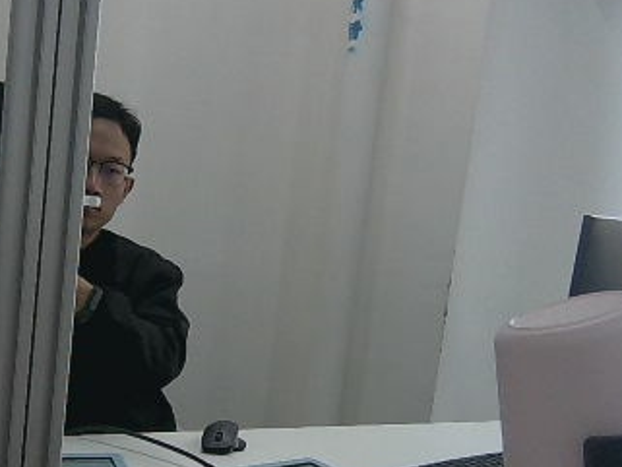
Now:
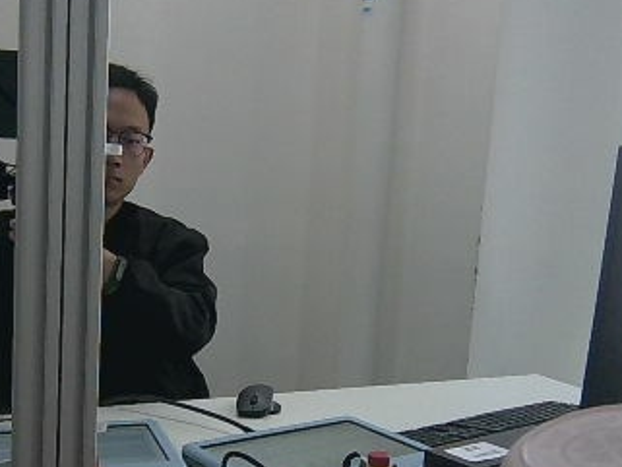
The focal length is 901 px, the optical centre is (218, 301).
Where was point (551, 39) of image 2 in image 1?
[529, 90]
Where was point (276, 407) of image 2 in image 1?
[240, 444]
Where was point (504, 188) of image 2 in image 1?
[477, 233]
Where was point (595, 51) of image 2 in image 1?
[572, 104]
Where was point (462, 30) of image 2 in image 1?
[443, 76]
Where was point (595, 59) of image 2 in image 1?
[571, 111]
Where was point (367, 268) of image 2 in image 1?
[339, 303]
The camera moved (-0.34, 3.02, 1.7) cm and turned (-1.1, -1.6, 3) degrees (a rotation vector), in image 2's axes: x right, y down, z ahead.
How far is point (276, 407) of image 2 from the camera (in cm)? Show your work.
In image 1: (240, 444)
Lens distortion: small
Corrected for the turn = (240, 444) rotated by (1.1, 1.6, -3) degrees = (272, 424)
Parallax in y = 424 − 407 = 17 px
Pixels from centre = 424 − 301 = 123 px
Depth = (focal length × move down − pixels from centre × move ahead) ÷ parallax = (901 × 3.02 − 123 × 1.7) ÷ 17 = (2721.02 − 209.1) ÷ 17 = 2511.92 ÷ 17 = 147.8 cm
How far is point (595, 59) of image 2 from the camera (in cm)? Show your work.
In image 1: (571, 111)
Lens distortion: small
Corrected for the turn = (571, 111) rotated by (1.1, 1.6, -3) degrees = (591, 71)
Parallax in y = 71 − 59 = 12 px
Pixels from centre = 71 − 301 = -230 px
Depth = (focal length × move down − pixels from centre × move ahead) ÷ parallax = (901 × 3.02 − (-230) × 1.7) ÷ 12 = (2721.02 − (-391)) ÷ 12 = 3112.02 ÷ 12 = 259.3 cm
